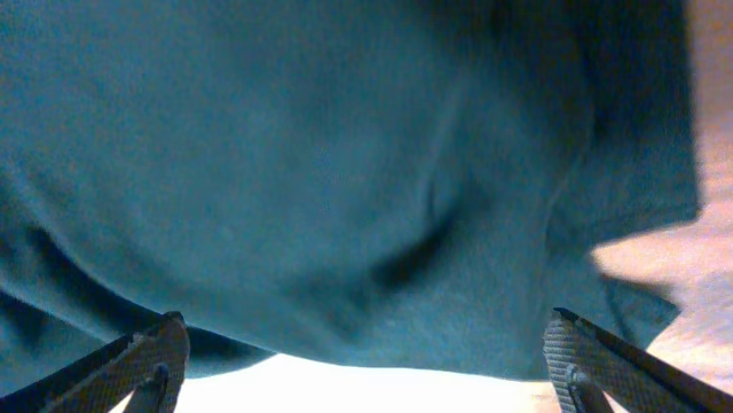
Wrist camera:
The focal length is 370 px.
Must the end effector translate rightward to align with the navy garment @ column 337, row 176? No
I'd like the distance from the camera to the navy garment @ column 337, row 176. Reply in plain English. From the viewpoint of this photo, the navy garment @ column 337, row 176 is 15.6cm away.
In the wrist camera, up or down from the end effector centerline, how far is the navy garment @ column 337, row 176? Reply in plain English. To bring the jaws onto the navy garment @ column 337, row 176 vertically in the wrist view, the gripper should travel 1.7cm up.
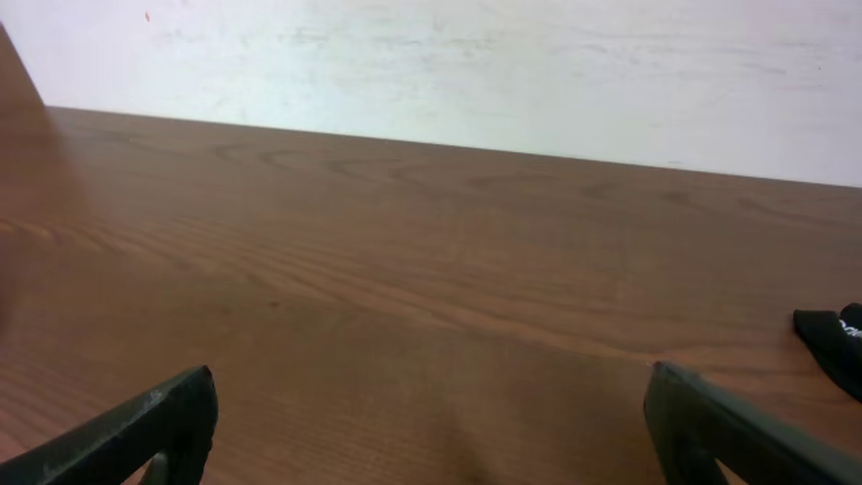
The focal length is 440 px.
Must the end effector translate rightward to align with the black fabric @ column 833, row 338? Yes
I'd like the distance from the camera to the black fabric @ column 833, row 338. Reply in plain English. From the viewpoint of this photo, the black fabric @ column 833, row 338 is 31.0cm away.
